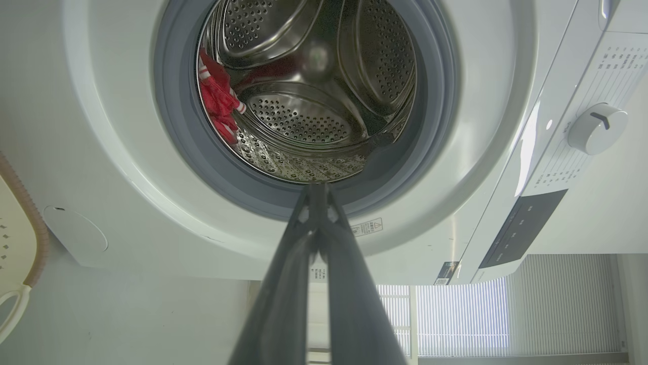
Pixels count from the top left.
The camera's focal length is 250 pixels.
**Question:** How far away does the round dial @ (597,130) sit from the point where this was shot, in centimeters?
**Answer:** 25.4 centimeters

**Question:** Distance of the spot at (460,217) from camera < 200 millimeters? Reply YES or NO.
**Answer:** NO

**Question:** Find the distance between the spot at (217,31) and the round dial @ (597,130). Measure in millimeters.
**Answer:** 707 millimeters

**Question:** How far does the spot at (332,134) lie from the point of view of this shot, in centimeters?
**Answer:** 74.6 centimeters

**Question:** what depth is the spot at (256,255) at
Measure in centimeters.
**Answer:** 41.5 centimeters

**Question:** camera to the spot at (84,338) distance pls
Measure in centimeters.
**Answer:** 50.3 centimeters

